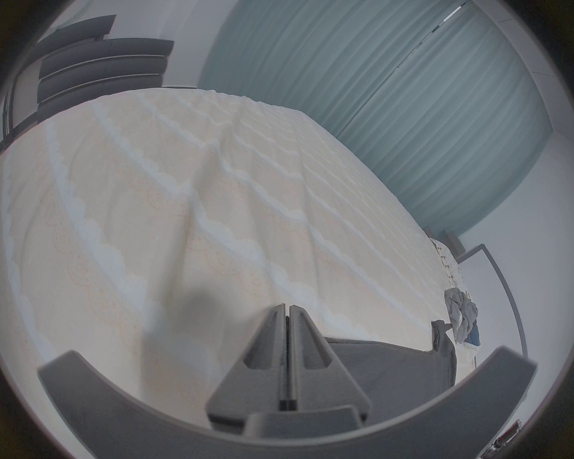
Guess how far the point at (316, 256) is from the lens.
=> 15.7 cm
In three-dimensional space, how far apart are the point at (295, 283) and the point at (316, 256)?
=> 4.4 cm
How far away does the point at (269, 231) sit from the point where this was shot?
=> 14.2 cm
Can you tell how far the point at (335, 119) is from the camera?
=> 112.4 cm
